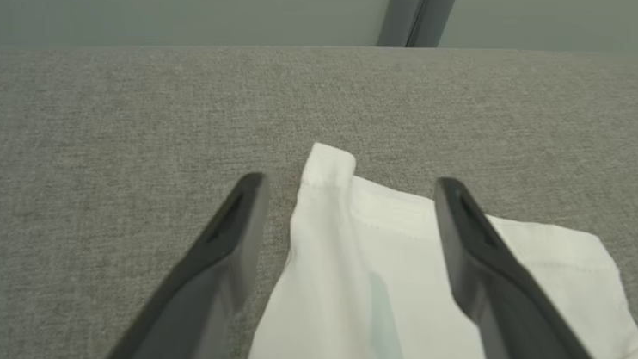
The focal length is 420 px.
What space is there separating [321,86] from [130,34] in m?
0.297

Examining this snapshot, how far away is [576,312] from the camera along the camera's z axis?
0.144 m

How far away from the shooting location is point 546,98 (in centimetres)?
21.4

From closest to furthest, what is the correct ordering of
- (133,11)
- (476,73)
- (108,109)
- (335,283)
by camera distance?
1. (335,283)
2. (108,109)
3. (476,73)
4. (133,11)

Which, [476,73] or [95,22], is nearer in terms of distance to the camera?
[476,73]

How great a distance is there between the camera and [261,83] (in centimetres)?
19.2

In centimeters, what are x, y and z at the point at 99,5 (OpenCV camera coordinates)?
(-19.8, -15.6, 38.0)

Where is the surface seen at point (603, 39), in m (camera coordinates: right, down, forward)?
(0.367, -0.182, 0.524)

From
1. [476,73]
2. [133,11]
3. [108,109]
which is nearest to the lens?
[108,109]

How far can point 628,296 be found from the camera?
0.148 meters

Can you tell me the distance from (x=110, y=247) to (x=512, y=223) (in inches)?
5.48

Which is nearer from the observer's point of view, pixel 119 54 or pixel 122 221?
pixel 122 221

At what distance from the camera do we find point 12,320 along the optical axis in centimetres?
11.5

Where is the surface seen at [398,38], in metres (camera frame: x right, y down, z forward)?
(0.087, -0.156, 0.461)

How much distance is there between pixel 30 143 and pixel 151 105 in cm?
4.4

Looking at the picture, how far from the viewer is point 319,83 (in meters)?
0.196

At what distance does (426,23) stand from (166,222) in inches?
15.76

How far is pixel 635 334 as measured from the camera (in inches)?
5.47

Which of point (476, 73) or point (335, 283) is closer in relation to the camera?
point (335, 283)

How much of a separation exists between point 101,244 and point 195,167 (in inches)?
1.56

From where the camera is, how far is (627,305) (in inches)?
5.72

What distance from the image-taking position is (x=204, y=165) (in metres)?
0.156

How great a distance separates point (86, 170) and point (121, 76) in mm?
54
